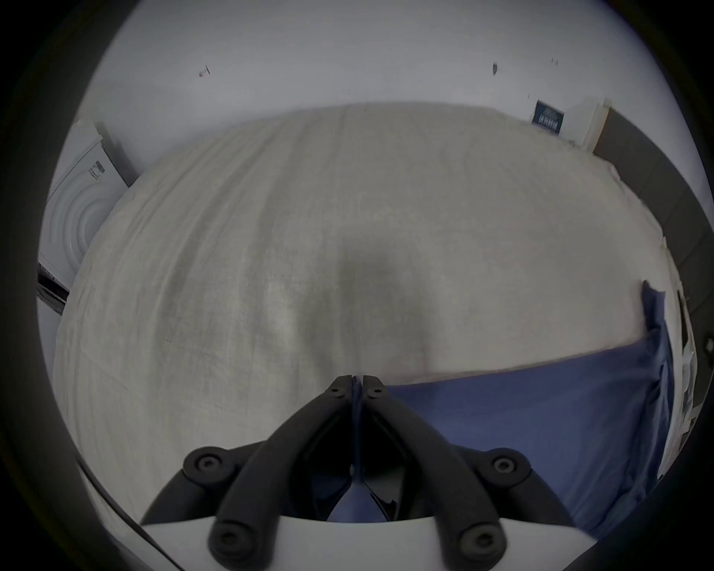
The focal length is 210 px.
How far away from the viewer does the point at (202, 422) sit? 0.110 meters
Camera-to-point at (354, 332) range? 0.140 meters
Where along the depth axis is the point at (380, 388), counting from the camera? 0.092 meters
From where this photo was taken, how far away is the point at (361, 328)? 0.141 meters
